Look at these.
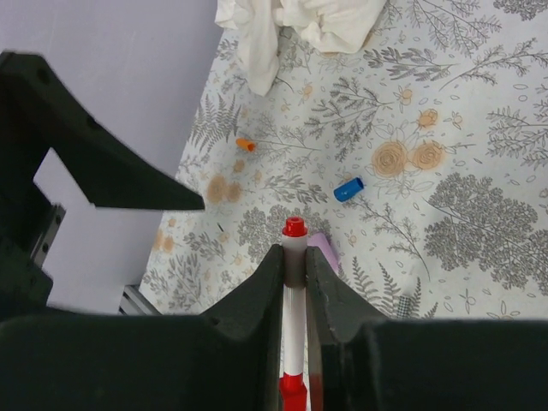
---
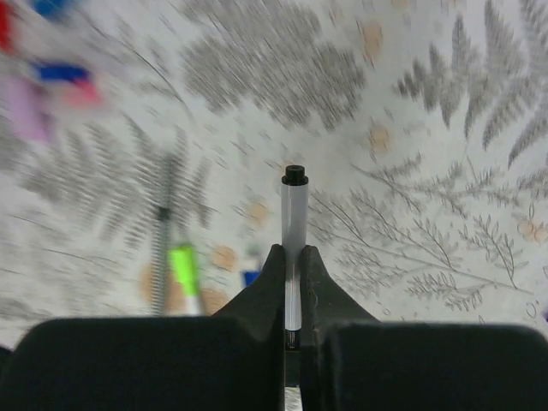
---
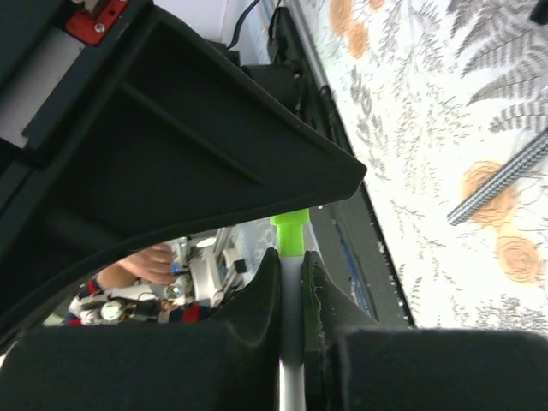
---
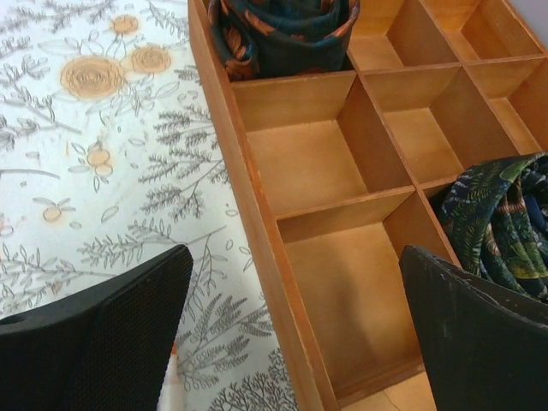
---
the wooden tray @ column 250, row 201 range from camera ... 19 centimeters
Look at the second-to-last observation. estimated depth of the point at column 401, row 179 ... 28 centimeters
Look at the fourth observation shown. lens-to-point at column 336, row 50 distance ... 21 centimeters
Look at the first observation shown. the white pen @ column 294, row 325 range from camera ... 15 centimeters
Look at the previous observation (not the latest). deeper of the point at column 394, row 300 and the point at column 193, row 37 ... the point at column 394, row 300
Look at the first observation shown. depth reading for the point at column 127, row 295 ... 69 centimeters
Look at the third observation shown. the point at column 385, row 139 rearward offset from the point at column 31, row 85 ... 21 centimeters
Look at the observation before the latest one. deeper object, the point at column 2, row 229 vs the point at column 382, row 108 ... the point at column 382, row 108
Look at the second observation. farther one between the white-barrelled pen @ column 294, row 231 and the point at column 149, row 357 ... the white-barrelled pen @ column 294, row 231
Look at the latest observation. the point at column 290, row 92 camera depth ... 23 centimeters
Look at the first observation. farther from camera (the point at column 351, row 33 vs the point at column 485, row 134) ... the point at column 351, row 33
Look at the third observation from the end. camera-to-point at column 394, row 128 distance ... 22 centimeters
